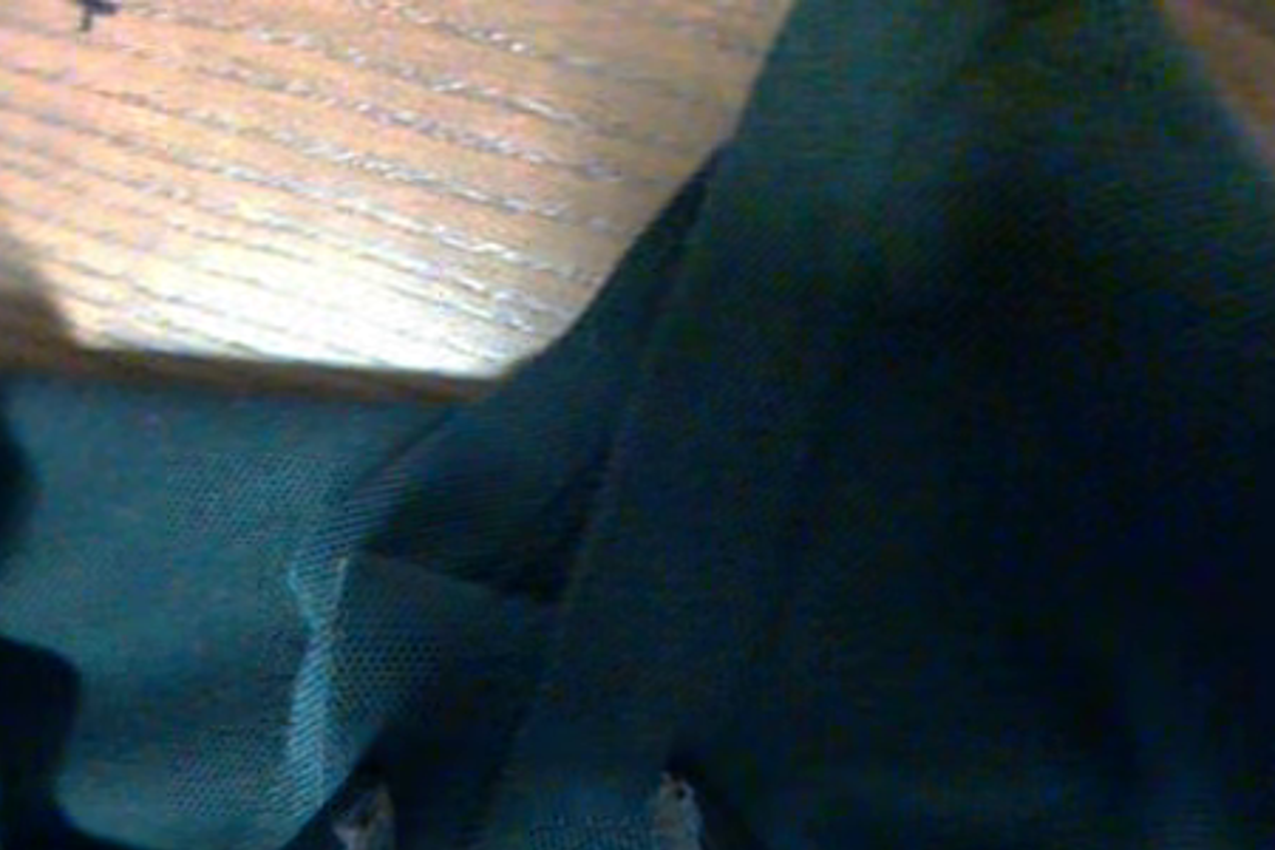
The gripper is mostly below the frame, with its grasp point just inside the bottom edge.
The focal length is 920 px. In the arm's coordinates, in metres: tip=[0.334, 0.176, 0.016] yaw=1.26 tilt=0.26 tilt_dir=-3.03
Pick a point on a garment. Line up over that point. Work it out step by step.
Garment: at (808, 670)
Where the gripper would land: (519, 843)
Offset right in the picture: about 0.031 m
Offset up in the picture: about 0.016 m
Picture right, in the arm's axes = (cos(yaw), sin(yaw)) = (cos(1.26), sin(1.26)) = (0.306, 0.952)
Picture up, in the arm's axes = (-sin(yaw), cos(yaw)) = (-0.952, 0.306)
Move = offset right * picture right + offset up * picture up = 0.031 * (0.306, 0.952) + 0.016 * (-0.952, 0.306) = (-0.006, 0.034) m
Target = tip + move = (0.334, 0.176) + (-0.006, 0.034) = (0.328, 0.210) m
Distance to move = sqrt((-0.006)^2 + 0.034^2) = 0.035 m
Lined up to begin with (within 0.02 m)? 0.035 >= 0.02, so no
